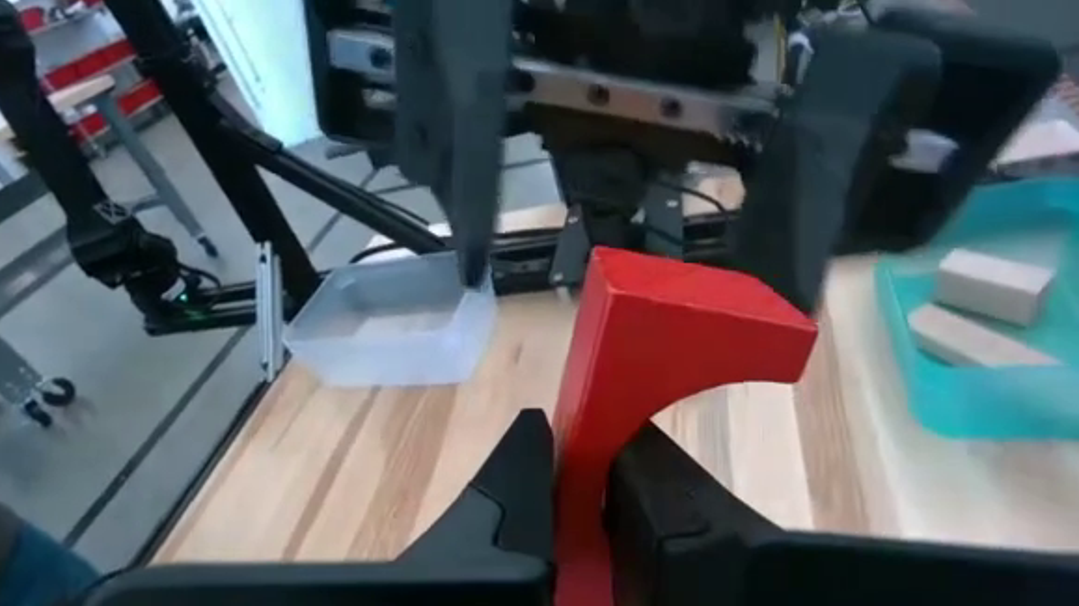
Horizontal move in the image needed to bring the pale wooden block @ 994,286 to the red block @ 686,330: left.
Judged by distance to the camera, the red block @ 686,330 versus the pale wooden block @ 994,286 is closer.
